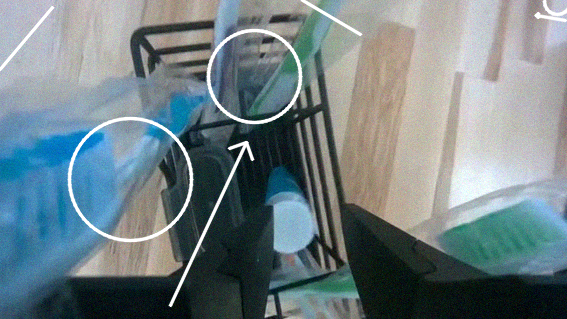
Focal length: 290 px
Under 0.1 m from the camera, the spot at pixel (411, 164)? No
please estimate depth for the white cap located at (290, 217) 0.116 m
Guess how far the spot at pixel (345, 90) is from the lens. 0.229 m
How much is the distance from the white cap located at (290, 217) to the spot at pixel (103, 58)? 0.178 m
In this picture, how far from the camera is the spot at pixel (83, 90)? 0.195 m
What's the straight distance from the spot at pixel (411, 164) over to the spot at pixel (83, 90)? 0.254 m
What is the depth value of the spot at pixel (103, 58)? 0.197 m
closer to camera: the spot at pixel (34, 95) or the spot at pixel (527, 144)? The spot at pixel (34, 95)
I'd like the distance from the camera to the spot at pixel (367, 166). 0.235 m
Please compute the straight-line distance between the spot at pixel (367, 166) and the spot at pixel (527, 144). 0.161 m
